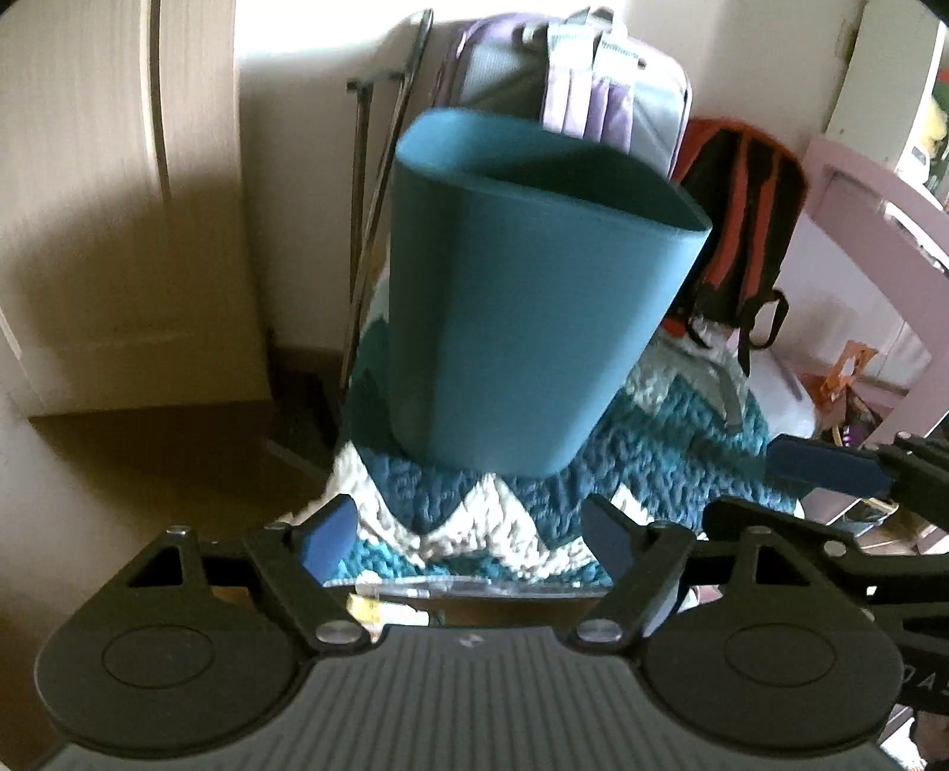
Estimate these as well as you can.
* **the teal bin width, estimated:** 19.6cm
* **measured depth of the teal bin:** 24.6cm
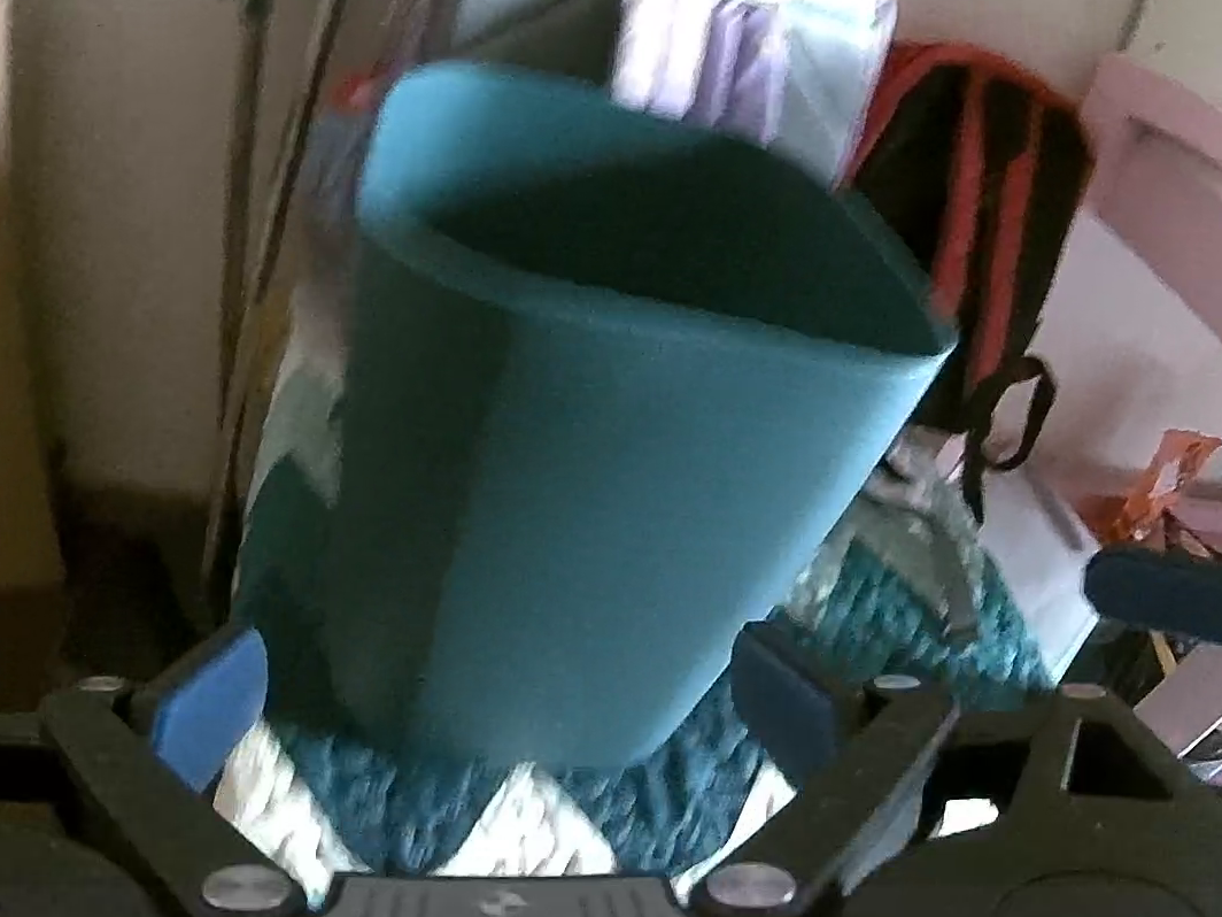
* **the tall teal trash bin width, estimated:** 19.6cm
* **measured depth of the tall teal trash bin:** 24.5cm
